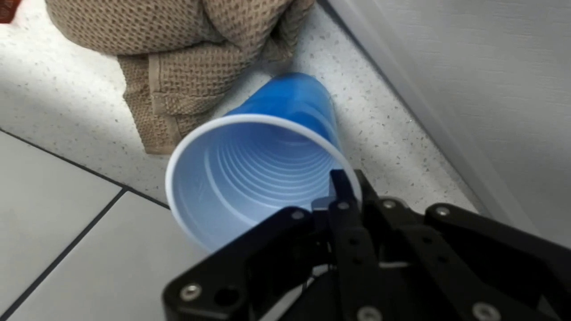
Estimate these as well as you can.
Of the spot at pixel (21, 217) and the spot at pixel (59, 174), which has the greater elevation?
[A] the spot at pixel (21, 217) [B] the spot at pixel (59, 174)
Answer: [A] the spot at pixel (21, 217)
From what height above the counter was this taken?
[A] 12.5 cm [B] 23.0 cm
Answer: [B] 23.0 cm
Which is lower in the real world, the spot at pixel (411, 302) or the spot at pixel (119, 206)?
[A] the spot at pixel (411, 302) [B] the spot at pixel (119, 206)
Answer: [B] the spot at pixel (119, 206)
